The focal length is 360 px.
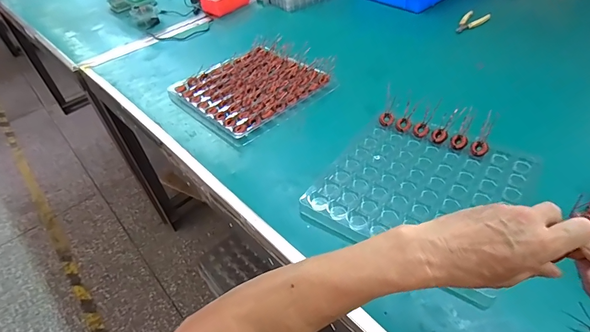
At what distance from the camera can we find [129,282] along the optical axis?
1.302m

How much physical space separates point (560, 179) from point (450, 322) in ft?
1.969

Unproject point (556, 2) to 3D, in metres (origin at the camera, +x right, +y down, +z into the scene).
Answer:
(0.706, -0.440, 0.964)

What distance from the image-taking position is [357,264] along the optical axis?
0.966 ft

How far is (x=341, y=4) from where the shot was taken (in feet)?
3.805

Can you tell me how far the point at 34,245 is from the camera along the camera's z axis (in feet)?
4.767

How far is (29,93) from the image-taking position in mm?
2285

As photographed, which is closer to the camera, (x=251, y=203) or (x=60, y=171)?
(x=251, y=203)

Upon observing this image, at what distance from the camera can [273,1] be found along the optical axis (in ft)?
3.821

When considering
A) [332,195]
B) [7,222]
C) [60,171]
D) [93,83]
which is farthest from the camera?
[60,171]

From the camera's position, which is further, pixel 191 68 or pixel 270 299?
pixel 191 68

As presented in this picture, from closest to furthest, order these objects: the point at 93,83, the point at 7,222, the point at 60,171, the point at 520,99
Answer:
the point at 520,99, the point at 93,83, the point at 7,222, the point at 60,171

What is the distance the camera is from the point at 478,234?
0.283 meters

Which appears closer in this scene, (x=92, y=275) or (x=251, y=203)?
(x=251, y=203)

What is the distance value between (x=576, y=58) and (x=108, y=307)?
1545 mm

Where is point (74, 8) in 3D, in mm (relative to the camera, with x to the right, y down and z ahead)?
(-885, -635, 1436)

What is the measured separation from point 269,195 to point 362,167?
164 mm

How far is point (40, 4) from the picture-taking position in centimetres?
148.5

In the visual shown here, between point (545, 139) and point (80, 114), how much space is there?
2234mm

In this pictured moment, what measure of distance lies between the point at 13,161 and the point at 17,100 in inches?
24.49

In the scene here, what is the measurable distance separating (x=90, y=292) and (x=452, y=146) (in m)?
1.308

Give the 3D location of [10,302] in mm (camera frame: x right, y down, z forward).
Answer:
(-1023, 493, 1285)

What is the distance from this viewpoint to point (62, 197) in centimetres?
162.7
